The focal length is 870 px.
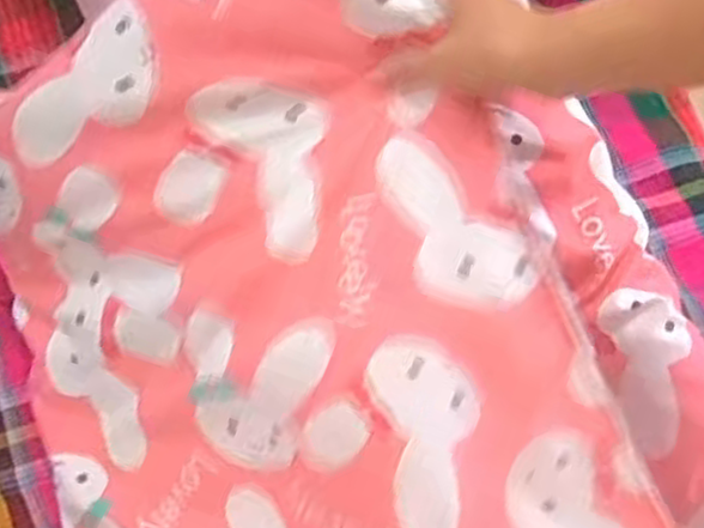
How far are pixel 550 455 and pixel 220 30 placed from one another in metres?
0.35

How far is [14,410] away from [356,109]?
1.367 feet

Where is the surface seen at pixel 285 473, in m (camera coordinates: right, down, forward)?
(-0.045, 0.145, 0.609)

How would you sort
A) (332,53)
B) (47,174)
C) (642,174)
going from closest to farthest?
(332,53) < (47,174) < (642,174)

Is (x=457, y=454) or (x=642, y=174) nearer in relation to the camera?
(x=457, y=454)

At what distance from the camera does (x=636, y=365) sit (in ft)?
2.15

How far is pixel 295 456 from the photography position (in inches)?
23.38

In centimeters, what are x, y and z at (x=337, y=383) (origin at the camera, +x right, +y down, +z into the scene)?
(-0.9, 7.8, 57.1)

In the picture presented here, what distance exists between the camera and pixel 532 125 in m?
0.63

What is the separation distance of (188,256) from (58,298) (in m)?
0.14

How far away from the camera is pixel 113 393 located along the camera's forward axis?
679 mm

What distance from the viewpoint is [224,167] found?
1.968ft

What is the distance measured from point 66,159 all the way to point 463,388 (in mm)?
317

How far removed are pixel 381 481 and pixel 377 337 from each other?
9.8 cm

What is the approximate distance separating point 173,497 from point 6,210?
25.4cm

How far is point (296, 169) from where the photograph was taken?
1.922ft

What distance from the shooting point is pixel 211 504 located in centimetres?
65.0

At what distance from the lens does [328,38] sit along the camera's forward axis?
560 mm

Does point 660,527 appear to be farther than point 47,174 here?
No

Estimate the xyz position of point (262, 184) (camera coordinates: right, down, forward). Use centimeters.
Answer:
(-5.9, -5.4, 59.5)

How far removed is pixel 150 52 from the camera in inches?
22.64

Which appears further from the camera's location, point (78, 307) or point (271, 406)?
point (78, 307)

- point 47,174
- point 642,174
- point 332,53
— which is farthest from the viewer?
point 642,174
